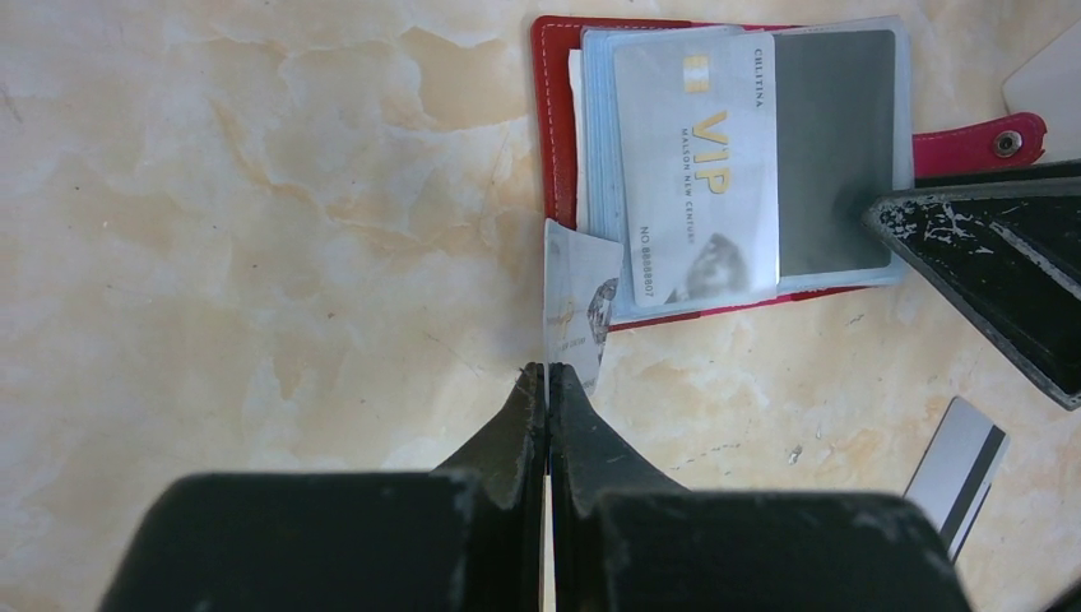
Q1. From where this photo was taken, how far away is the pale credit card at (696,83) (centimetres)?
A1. Depth: 18.0cm.

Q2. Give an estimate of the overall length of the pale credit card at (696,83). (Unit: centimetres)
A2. 9.0cm or so.

